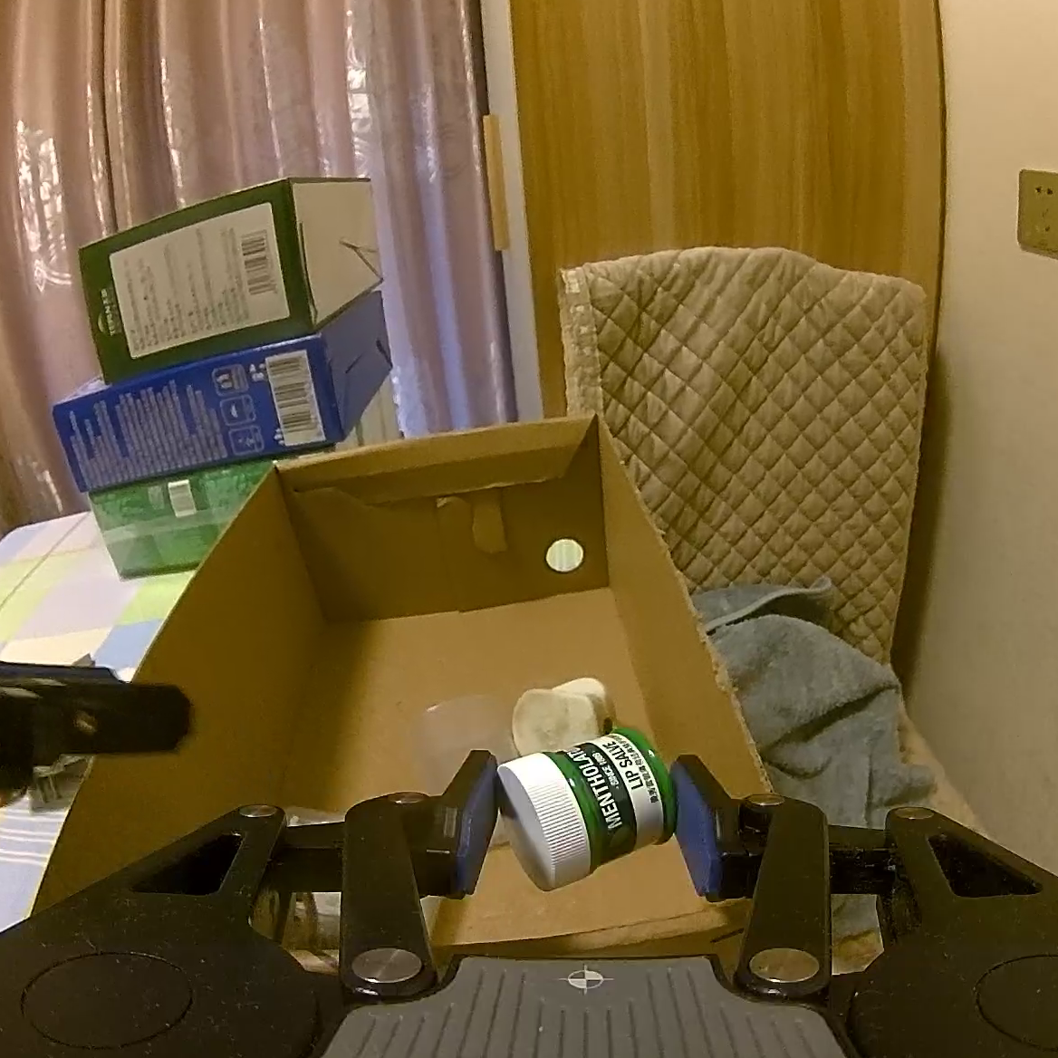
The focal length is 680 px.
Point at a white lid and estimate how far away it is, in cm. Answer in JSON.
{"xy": [543, 817], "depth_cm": 12.4}
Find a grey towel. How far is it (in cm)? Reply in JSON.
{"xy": [820, 706], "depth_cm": 65.0}
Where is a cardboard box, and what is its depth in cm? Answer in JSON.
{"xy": [246, 269], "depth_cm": 41.4}
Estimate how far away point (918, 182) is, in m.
0.615
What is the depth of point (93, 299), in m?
0.402
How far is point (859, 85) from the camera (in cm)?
54.6
